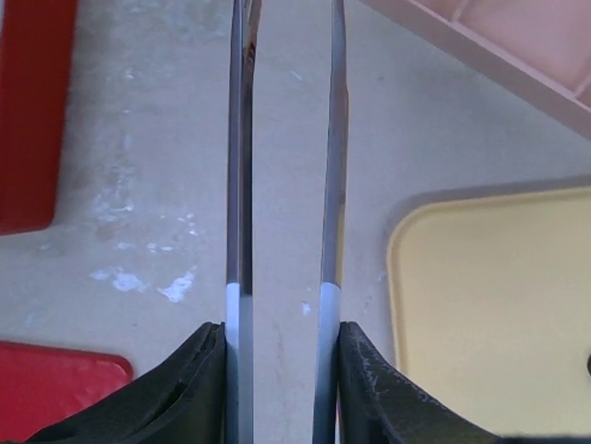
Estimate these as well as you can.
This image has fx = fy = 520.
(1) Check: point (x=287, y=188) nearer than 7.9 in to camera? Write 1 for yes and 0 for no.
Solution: 0
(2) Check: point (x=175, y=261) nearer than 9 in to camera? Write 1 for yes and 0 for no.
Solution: 0
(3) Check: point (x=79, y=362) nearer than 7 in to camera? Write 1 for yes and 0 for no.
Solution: 0
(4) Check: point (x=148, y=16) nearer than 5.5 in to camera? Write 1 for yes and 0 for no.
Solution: 0
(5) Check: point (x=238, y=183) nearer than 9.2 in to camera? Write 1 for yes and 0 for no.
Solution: 1
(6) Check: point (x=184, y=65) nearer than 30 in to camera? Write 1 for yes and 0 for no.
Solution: 1
